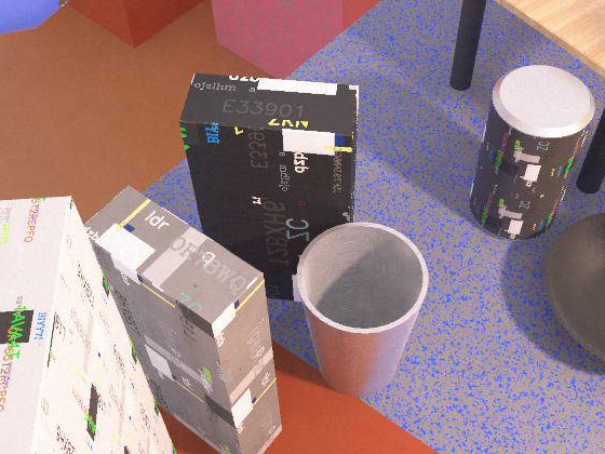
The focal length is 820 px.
How far from the can at (528, 150) is the cup at (361, 295) (cm)? Roughly is fine. Format: JSON
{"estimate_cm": 14}
Camera-to-spot at pixel (282, 148) range (cm)? Roughly is fine. Format: JSON
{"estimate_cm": 45}
Checking: how far is the spot at pixel (581, 243) from my camera right now (cm)? Roughly is fine. Format: JSON
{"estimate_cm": 59}
I need the actual distance from the spot at pixel (206, 192) to the spot at pixel (290, 412), not the on-screen one. (in cm) Roughly is fine. Format: JSON
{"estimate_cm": 16}
Would the cup at (361, 295) be more than 30 cm from the camera in this shot? Format: JSON
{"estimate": true}
For my depth test, please say which of the spot at pixel (172, 362) and the can at (528, 150) is the farther object. Format: JSON
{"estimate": "can at (528, 150)"}
